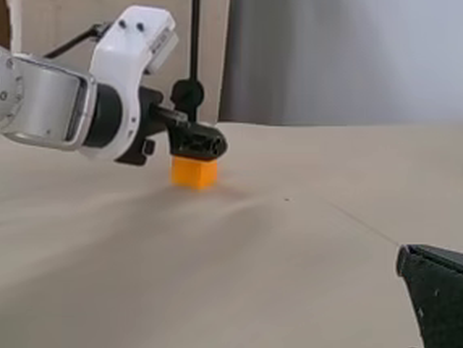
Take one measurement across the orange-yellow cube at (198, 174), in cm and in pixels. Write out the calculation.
Real size ≈ 4.1 cm
Opposite edges: (173, 171), (216, 177)
Apparent size = √((216 - 173)² + (177 - 171)²) = 43 px
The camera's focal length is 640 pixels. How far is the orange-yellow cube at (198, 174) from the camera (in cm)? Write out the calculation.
Distance from the camera = focal length · real size / apparent size = 640 · 4.1 / 43 = 61.0 cm
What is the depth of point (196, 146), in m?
0.536
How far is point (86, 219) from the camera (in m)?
0.489
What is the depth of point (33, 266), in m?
0.408
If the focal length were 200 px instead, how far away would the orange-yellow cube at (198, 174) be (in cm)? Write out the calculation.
Distance from the camera = focal length · real size / apparent size = 200 · 4.1 / 43 = 19.1 cm
